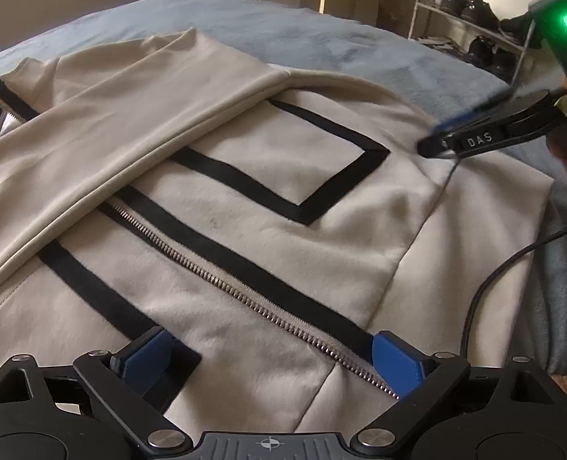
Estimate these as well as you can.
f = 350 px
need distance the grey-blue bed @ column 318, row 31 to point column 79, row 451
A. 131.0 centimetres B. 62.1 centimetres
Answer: B
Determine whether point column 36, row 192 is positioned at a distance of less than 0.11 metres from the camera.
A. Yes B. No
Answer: B
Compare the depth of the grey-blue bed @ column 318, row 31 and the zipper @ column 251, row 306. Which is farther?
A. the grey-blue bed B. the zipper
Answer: A
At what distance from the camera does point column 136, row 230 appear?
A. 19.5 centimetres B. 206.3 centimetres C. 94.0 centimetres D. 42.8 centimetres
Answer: A
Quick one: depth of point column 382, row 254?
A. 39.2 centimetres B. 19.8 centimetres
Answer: B
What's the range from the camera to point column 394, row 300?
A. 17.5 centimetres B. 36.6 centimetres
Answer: A
